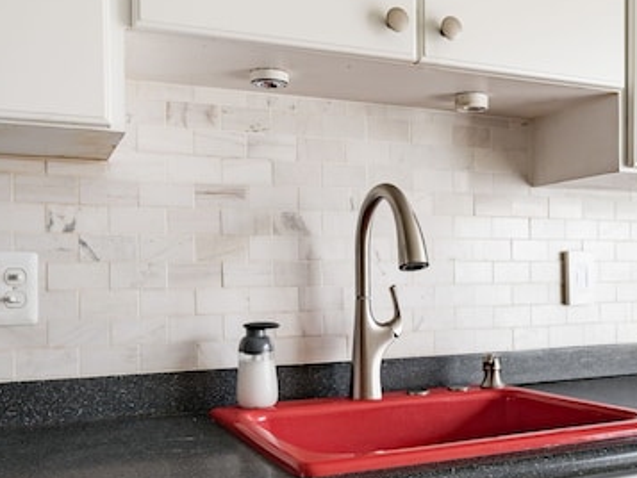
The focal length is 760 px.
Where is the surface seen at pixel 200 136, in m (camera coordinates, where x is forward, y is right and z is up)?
(1.49, -0.22, 0.19)

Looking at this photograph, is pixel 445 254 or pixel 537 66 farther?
pixel 445 254

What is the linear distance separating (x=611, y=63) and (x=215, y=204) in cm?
81

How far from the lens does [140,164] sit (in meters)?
1.44

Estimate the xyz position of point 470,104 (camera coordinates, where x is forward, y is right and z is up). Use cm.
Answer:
(149, 30, 26)

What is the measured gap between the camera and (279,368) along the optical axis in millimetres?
1500

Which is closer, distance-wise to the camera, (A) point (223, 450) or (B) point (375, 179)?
(A) point (223, 450)

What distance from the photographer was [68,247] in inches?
54.7

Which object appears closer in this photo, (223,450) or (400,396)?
(223,450)

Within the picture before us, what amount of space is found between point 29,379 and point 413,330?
2.43ft

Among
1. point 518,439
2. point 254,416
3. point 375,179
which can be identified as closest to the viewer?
point 518,439

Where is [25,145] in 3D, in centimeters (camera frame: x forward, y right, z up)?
(127, -46, 14)

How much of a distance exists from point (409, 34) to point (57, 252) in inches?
28.0

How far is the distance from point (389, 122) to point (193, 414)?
0.72 meters

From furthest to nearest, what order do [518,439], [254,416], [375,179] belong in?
[375,179] > [254,416] > [518,439]

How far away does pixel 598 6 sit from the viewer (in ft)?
4.68

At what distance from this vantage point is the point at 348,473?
92 centimetres

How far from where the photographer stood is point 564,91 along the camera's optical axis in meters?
1.47

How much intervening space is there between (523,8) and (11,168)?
933mm

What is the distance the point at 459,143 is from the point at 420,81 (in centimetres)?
29

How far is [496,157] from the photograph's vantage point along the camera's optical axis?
1.71 meters

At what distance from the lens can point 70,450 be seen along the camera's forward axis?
44.6 inches

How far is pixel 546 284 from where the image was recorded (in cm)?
173
